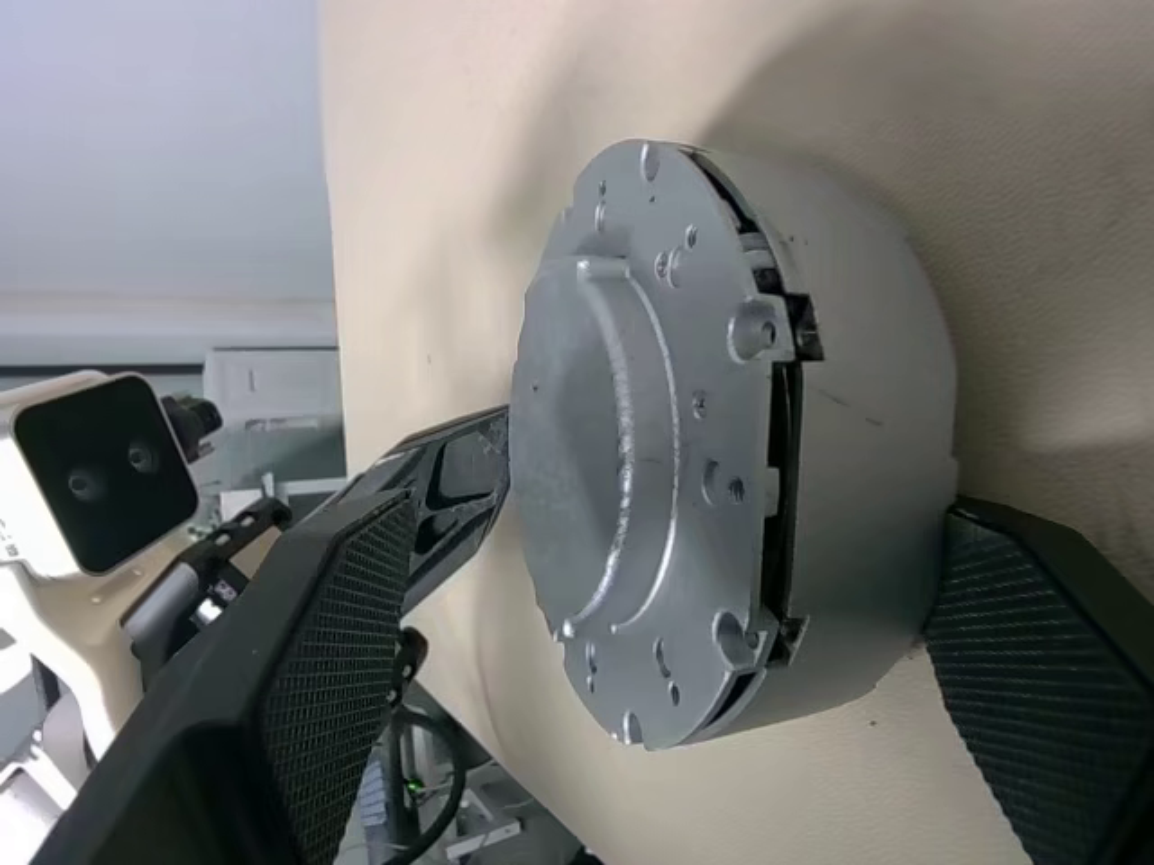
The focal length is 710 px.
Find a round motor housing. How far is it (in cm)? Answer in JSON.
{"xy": [731, 413], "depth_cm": 7.6}
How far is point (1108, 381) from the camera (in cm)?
8.1
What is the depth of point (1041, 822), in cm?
7.0
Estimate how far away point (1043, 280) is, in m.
0.084
